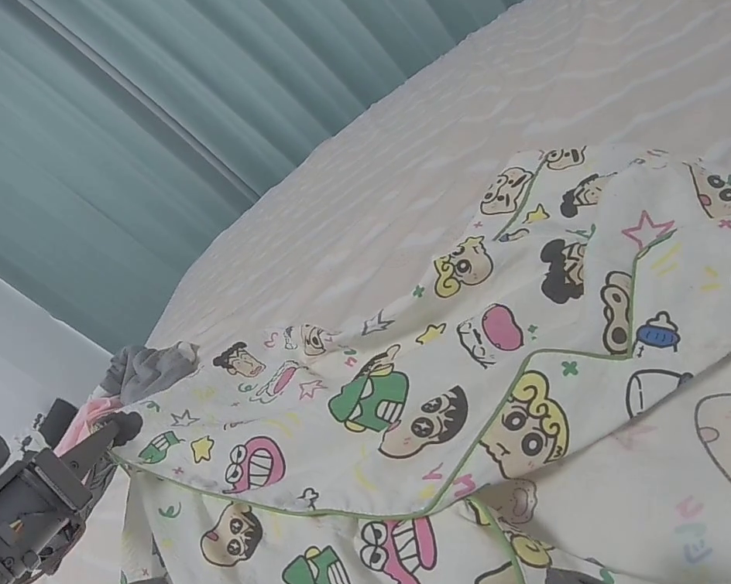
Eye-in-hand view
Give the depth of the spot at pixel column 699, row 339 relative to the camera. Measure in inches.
5
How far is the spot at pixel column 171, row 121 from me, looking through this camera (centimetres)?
149
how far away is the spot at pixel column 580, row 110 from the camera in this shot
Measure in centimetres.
36
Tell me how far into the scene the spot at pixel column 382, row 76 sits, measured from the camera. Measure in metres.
1.40
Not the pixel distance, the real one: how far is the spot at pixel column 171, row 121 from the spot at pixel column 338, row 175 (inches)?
42
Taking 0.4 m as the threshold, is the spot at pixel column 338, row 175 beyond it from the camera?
yes
